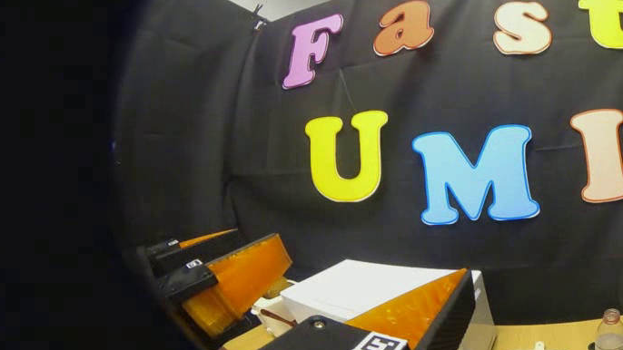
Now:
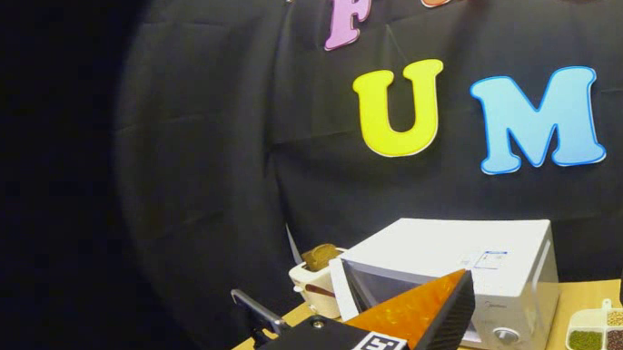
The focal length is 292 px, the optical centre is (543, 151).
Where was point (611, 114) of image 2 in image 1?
[546, 172]
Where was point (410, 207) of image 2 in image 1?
[355, 249]
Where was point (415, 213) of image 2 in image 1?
[359, 256]
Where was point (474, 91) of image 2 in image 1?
[416, 145]
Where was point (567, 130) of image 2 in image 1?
[502, 186]
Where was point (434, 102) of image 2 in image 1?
[378, 153]
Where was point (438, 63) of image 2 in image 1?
[383, 115]
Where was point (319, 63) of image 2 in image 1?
[276, 101]
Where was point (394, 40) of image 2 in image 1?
[345, 86]
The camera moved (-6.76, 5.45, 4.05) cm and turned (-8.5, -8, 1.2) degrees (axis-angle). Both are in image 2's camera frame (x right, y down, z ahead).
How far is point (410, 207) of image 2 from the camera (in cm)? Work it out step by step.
In image 1: (355, 249)
Lens distortion: too large to triangulate
Depth ≈ 81.9 cm
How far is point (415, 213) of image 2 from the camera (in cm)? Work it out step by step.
In image 1: (359, 256)
Lens distortion: too large to triangulate
Depth ≈ 81.9 cm
